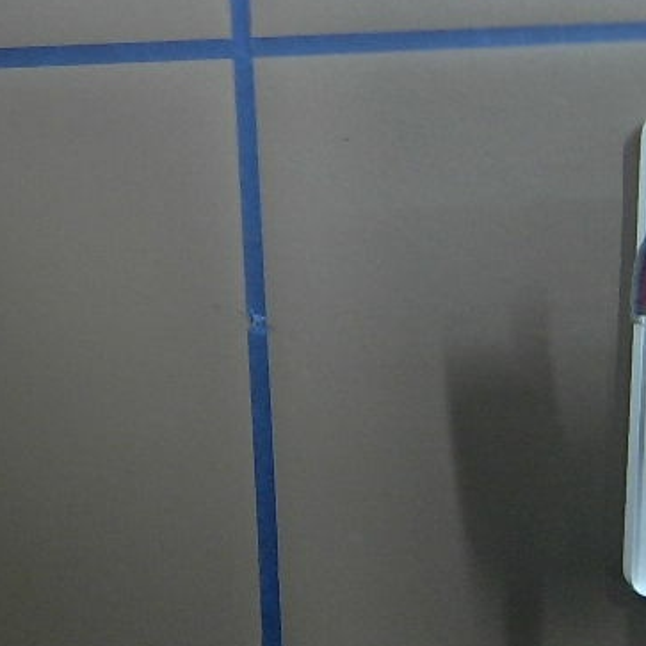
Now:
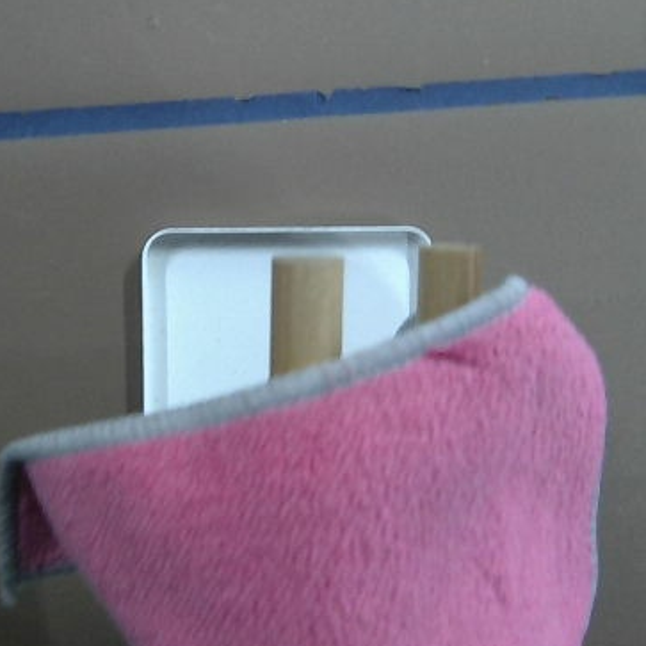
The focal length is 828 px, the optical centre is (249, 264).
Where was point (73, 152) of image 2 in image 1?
[594, 55]
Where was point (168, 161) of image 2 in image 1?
out of view
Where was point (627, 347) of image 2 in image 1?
out of view
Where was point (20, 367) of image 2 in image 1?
[548, 207]
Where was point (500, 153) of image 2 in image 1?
out of view
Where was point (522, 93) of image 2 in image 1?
out of view
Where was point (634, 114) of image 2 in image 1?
out of view
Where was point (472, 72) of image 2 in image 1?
out of view
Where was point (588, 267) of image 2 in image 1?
out of view
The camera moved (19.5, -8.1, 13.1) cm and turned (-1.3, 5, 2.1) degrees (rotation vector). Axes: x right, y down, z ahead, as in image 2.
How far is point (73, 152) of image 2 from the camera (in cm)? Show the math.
Match in image 1: (594, 55)
Lens distortion: small
With the camera's turn undone = (594, 55) rotated by (1.3, -5, -2.1) degrees = (506, 31)
Parallax in x = 506 - 73 = 433 px
Pixels from centre = 506 - 249 = 257 px
Depth = (focal length × move right - pixels from centre × move ahead) / parallax = (828 × 19.5 - 257 × 13.1) / 433 = (16146 - 3366.7) / 433 = 12779.3 / 433 = 29.5 cm
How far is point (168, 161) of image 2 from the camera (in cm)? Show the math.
Match in image 1: out of view, so can't triangulate
Depth ≈ 29.9 cm
